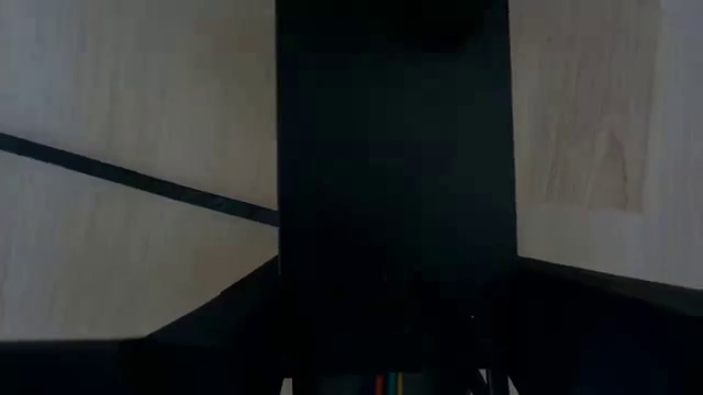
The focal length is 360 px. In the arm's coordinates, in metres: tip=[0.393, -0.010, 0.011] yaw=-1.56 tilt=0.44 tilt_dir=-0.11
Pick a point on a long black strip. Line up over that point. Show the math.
Long black strip: pixel (15, 146)
Spot straight below the gripper: (387, 262)
Gap right in the image ≈ -0.121 m
Gap up in the image ≈ 0.037 m
Image right, in the arm's axes = (cos(yaw), sin(yaw)) = (cos(-1.56), sin(-1.56)) = (0.011, -1.000)
Image up, in the arm's axes = (-sin(yaw), cos(yaw)) = (1.000, 0.011)
Move = gap right * image right + gap up * image up = -0.121 * (0.011, -1.000) + 0.037 * (1.000, 0.011) = (0.036, 0.121) m
New position = tip + move = (0.393, -0.010) + (0.036, 0.121) = (0.429, 0.111) m
Distance to move = sqrt(0.036^2 + 0.121^2) = 0.126 m
Lined up to begin with (within 0.02 m)? 0.126 >= 0.02, so no
